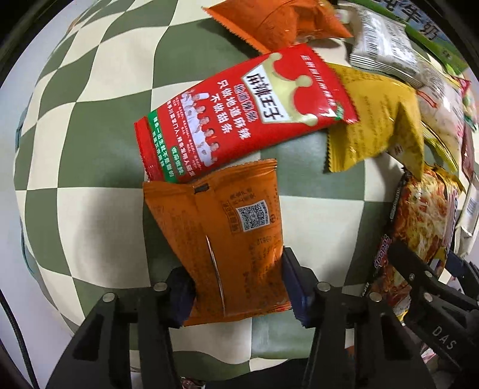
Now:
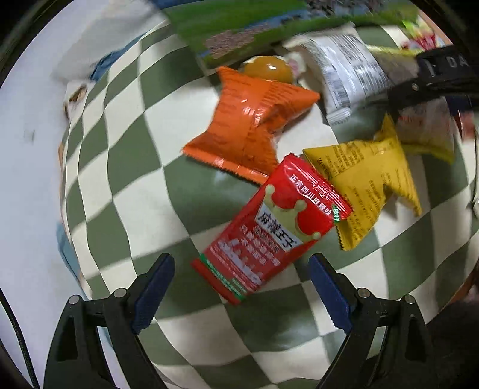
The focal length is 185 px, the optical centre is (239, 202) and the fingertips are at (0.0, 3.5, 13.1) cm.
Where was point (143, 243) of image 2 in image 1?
[99, 88]
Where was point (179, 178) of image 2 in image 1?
[179, 32]
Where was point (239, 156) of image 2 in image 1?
[257, 24]
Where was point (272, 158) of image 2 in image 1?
[290, 37]
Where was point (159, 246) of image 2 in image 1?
[113, 94]
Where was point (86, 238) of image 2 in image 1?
[46, 85]
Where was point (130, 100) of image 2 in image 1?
out of view
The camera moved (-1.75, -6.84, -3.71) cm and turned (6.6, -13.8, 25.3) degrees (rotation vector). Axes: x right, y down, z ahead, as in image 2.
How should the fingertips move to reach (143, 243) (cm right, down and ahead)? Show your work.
In image 1: (99, 88)
Lens distortion: too large to triangulate
Estimated depth ≈ 16.3 cm
Right of the camera ≈ -9.7 cm
Down from the camera ≈ 4.0 cm
Offset = (right, down, depth) - fingertips = (-9.7, 4.0, 16.3) - (0.0, 3.5, 13.1) = (-9.7, 0.5, 3.2) cm
Between the fingers? no
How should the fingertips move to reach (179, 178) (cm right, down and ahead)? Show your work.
In image 1: (179, 32)
Lens distortion: too large to triangulate
Estimated depth ≈ 14.8 cm
Right of the camera ≈ -5.0 cm
Down from the camera ≈ -2.1 cm
Offset = (right, down, depth) - fingertips = (-5.0, -2.1, 14.8) - (0.0, 3.5, 13.1) = (-5.0, -5.6, 1.7) cm
Between the fingers? no
